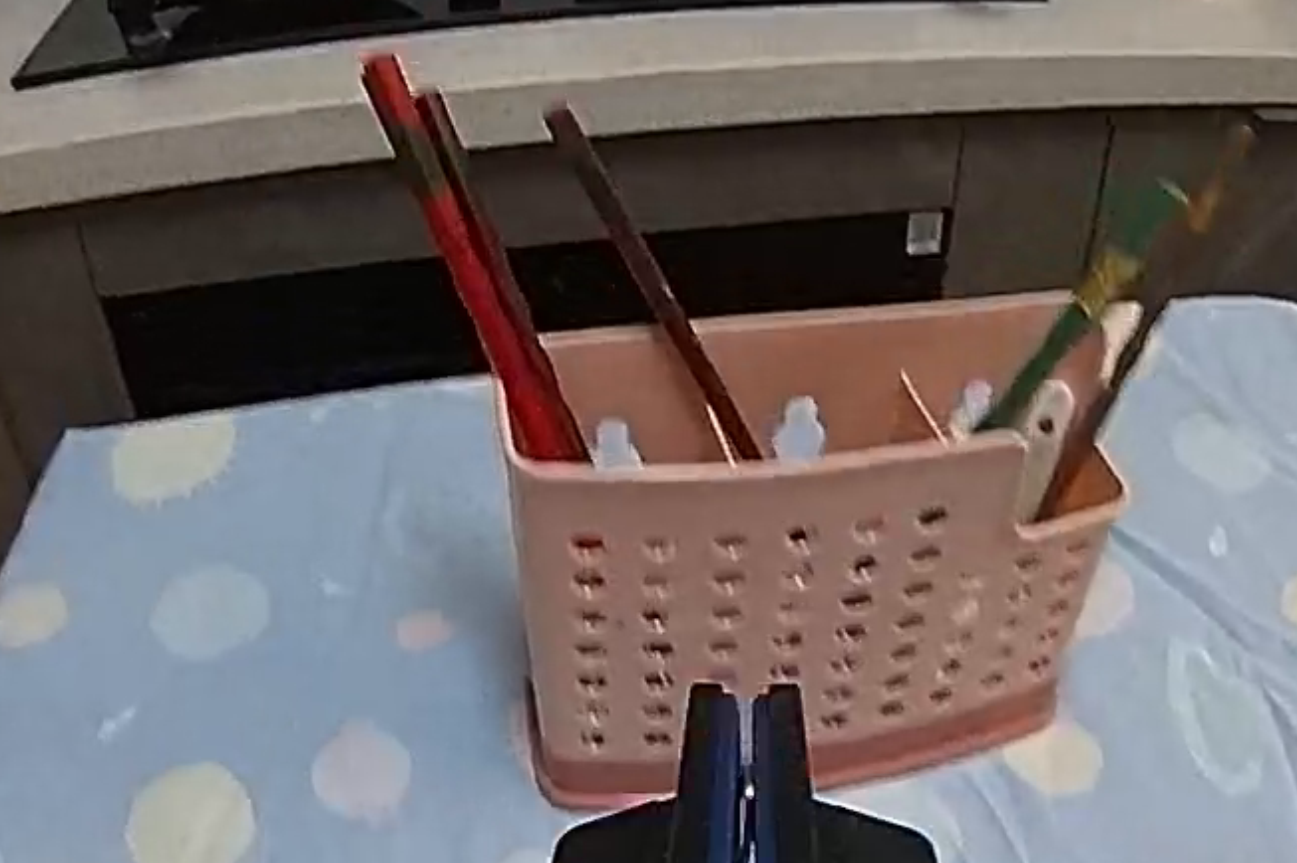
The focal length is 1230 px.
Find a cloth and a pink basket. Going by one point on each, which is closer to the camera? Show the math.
Cloth: at (239, 744), depth ~ 38.8 cm
Pink basket: at (880, 575), depth ~ 34.1 cm
Depths: 34.1 < 38.8
Closer: pink basket
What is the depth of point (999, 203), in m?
0.859
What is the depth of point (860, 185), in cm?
82.2
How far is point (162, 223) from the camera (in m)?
0.705
